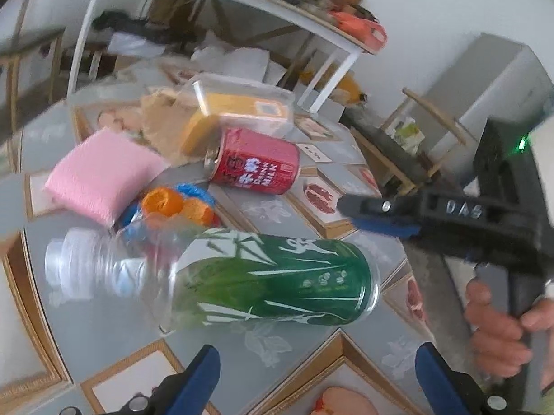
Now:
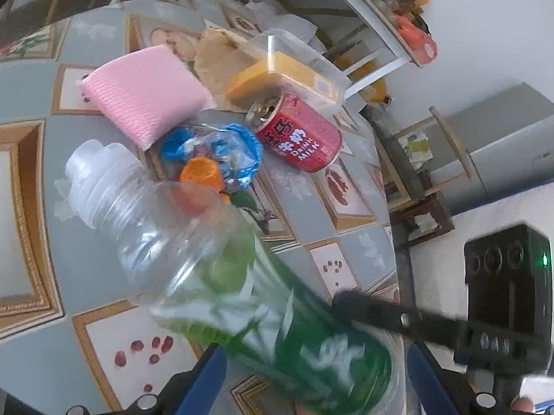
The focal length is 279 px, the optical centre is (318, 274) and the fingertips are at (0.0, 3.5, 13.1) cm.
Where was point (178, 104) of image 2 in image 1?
[129, 176]
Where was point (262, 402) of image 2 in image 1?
out of view
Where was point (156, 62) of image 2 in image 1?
[101, 145]
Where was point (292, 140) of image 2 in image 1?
[248, 171]
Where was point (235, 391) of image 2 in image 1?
out of view
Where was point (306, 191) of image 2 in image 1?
[284, 213]
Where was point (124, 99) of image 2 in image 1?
[81, 190]
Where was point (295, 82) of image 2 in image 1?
[235, 116]
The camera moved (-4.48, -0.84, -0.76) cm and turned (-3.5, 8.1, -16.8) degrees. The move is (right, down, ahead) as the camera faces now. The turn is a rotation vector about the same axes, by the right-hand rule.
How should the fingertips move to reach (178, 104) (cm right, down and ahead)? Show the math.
In image 1: (129, 176)
Lens distortion: too large to triangulate
Depth by eye: about 16.5 cm
Right of the camera: about -10.8 cm
Down from the camera: about -13.1 cm
From the fingertips = (right, down, depth) - fingertips = (-10.8, -13.1, 16.5) - (0.0, 3.5, 13.1) = (-10.8, -16.6, 3.4) cm
Between the fingers? no
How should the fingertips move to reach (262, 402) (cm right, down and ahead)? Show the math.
In image 1: out of view, so can't triangulate
Depth by eye: about 17.5 cm
Right of the camera: about -3.9 cm
Down from the camera: about 8.8 cm
From the fingertips = (right, down, depth) - fingertips = (-3.9, 8.8, 17.5) - (0.0, 3.5, 13.1) = (-3.9, 5.3, 4.4) cm
Between the fingers? no
